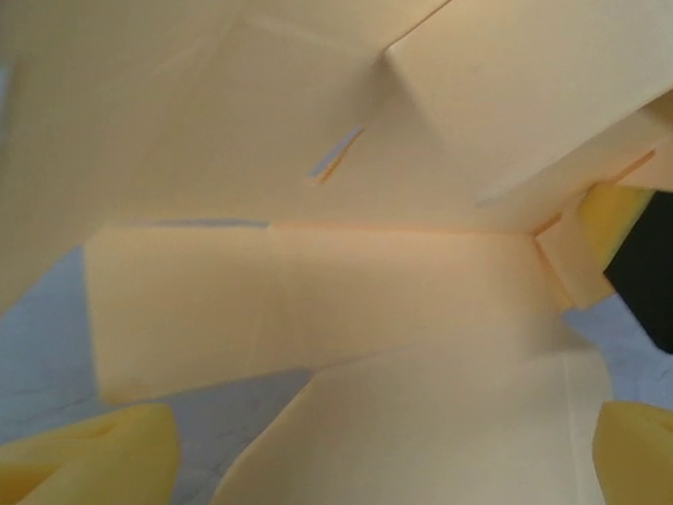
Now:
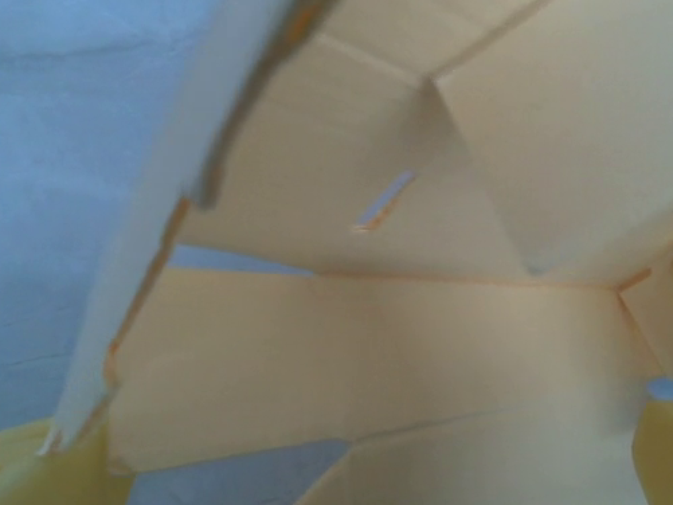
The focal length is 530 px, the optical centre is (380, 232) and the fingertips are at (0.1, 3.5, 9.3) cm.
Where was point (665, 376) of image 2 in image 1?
[575, 307]
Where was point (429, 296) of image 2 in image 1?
[372, 242]
